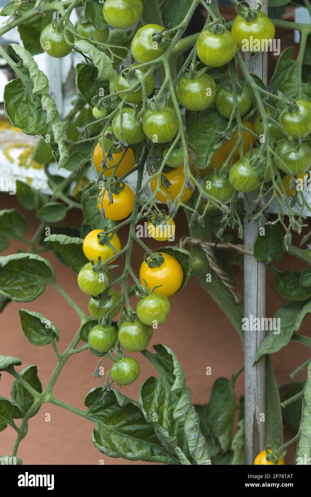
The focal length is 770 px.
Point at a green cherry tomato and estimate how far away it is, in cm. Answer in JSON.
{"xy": [253, 33], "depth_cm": 46.1}
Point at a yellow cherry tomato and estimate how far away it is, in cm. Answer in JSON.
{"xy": [163, 276], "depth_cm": 49.3}
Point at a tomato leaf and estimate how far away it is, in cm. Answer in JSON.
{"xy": [34, 104], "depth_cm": 48.7}
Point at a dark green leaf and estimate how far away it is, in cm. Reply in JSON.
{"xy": [173, 408], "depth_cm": 52.0}
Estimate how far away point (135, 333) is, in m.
0.49
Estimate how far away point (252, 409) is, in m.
0.59
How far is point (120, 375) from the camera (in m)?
0.49
